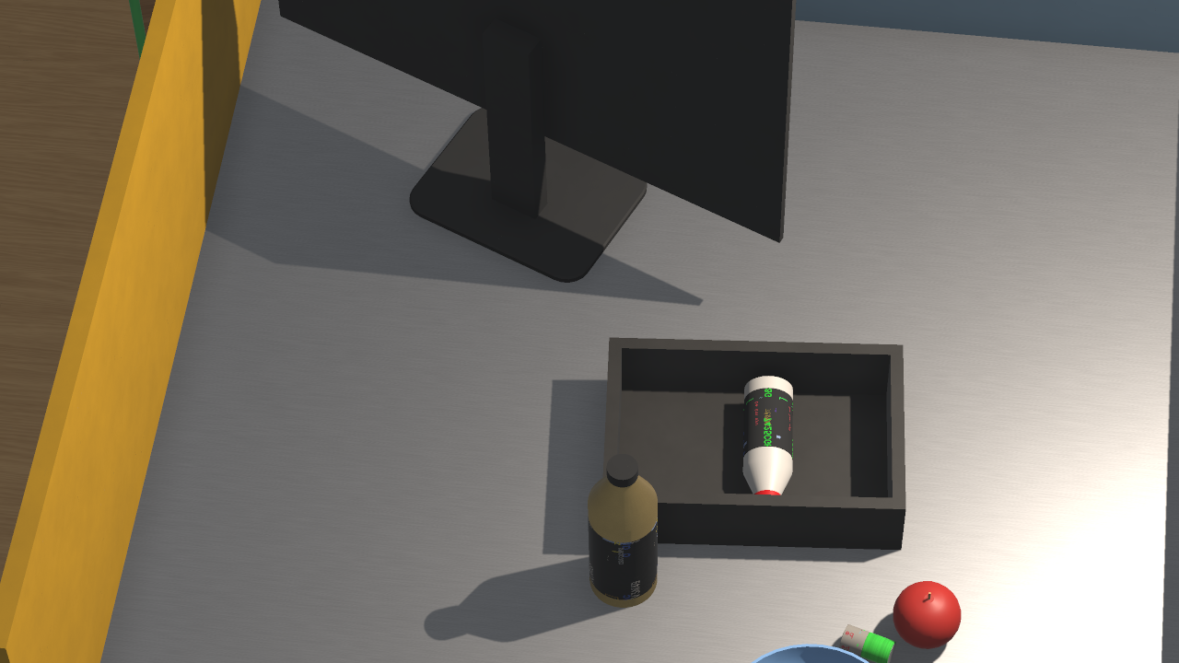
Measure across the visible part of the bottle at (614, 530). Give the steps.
Actual span ≈ 6.6 cm
Edges: (589, 530), (657, 530)
Span in pixels = 657 - 589 = 68 px
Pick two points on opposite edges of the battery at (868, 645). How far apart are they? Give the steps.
Actual span ≈ 5.2 cm
Edges: (842, 636), (892, 654)
Span in pixels = sqrt((892 - 842)^2 + (654 - 636)^2) = 53 px
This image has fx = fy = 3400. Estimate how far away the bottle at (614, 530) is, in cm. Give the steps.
Depth = focal length * actual span / span in pixels = 3400 * 6.6 / 68 = 330.0 cm
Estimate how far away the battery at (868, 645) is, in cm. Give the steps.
Depth = focal length * actual span / span in pixels = 3400 * 5.2 / 53 = 333.6 cm
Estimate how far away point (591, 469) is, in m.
3.471
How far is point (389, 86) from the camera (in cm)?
377.4
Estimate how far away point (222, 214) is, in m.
3.671
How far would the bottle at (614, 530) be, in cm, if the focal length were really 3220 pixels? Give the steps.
Depth = focal length * actual span / span in pixels = 3220 * 6.6 / 68 = 312.5 cm
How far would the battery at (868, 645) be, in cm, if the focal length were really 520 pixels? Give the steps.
Depth = focal length * actual span / span in pixels = 520 * 5.2 / 53 = 51.0 cm
